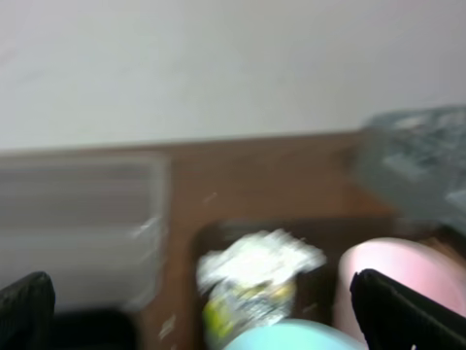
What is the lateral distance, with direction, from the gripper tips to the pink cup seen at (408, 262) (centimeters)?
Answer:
right 15.6
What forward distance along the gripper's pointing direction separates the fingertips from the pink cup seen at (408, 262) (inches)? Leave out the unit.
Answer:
4.5
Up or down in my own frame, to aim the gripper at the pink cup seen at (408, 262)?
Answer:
down
